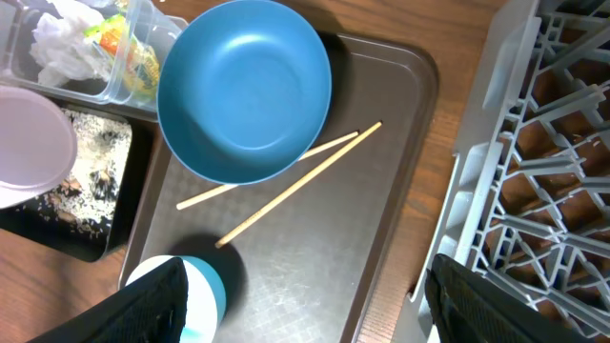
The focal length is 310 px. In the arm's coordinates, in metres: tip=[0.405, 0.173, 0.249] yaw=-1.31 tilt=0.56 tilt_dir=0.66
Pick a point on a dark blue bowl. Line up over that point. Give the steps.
Dark blue bowl: pixel (242, 90)
Where the gripper would land: (357, 220)
Error right in the image ≈ -0.137 m
Error up in the image ≈ 0.154 m
Image right, in the arm's axes = (cos(yaw), sin(yaw)) = (cos(-1.31), sin(-1.31)) = (0.258, -0.966)
Image up, in the arm's axes = (-sin(yaw), cos(yaw)) = (0.966, 0.258)
Move = error right · image right + error up · image up = -0.137 · (0.258, -0.966) + 0.154 · (0.966, 0.258) = (0.113, 0.172) m
Goal = tip + move = (0.405, 0.173) + (0.113, 0.172) = (0.518, 0.345) m
Length of the move = √(0.113² + 0.172²) = 0.206 m
Lined up before moving (within 0.02 m)? 0.206 ≥ 0.02, so no
